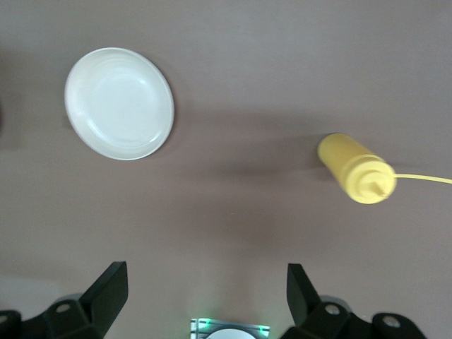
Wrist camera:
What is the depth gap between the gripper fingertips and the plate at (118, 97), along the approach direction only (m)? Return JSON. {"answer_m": 0.360}
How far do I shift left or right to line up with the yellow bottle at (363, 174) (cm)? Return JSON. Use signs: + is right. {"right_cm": 18.6}
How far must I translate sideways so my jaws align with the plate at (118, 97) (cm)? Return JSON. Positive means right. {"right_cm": -18.8}
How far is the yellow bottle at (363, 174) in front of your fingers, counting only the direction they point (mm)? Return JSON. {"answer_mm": 186}
